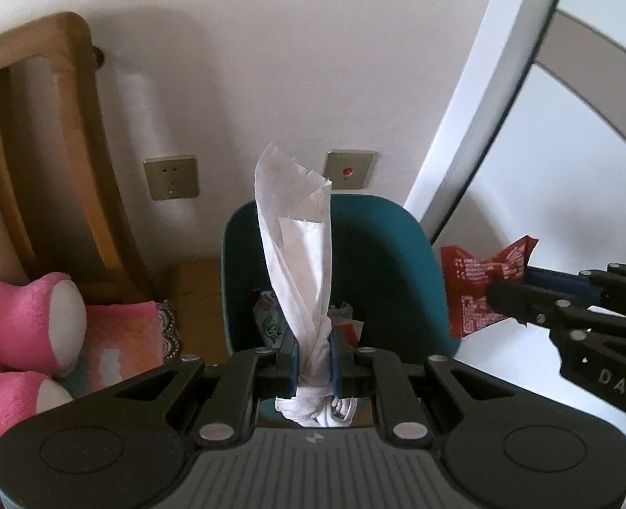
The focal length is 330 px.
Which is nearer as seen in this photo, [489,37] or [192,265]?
[489,37]

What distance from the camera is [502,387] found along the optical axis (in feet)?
0.23

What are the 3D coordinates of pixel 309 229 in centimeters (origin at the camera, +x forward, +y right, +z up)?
(13.8, -0.2, 1.0)

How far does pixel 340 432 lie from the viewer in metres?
0.06

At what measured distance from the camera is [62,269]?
1.415ft

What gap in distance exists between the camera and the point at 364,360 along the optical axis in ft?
0.33

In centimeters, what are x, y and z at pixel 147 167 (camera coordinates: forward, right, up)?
(44.3, -25.1, 13.2)

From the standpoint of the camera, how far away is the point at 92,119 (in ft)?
0.95

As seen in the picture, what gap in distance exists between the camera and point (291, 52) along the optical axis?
14.02 inches

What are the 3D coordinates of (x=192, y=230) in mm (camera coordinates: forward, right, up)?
(580, -222, 45)

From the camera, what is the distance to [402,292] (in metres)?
0.40

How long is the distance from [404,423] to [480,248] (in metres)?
0.52

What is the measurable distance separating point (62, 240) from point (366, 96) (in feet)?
1.65

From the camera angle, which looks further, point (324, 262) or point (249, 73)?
point (249, 73)

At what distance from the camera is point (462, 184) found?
520mm

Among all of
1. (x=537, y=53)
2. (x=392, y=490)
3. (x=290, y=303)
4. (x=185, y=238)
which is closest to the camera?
(x=392, y=490)

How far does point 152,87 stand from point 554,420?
18.46 inches

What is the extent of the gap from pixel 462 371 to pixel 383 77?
0.43m

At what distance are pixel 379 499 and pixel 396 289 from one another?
1.275 feet

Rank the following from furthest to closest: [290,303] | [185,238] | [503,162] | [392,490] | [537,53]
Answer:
[185,238] > [503,162] > [537,53] > [290,303] > [392,490]

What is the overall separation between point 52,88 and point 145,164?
20.8 cm

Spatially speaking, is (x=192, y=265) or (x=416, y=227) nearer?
(x=416, y=227)

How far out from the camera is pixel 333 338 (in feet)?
0.40
